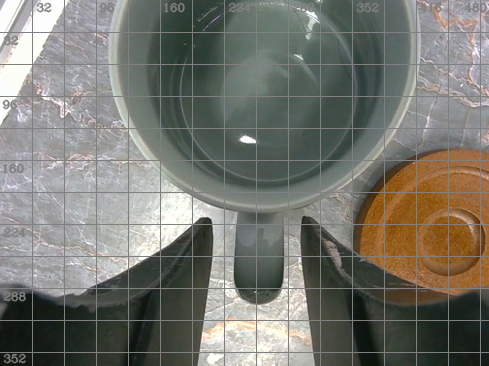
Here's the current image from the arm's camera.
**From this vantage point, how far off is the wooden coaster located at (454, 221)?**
0.191 metres

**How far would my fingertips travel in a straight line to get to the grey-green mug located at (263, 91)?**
0.067 metres

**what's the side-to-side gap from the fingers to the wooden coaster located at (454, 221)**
0.115 metres right

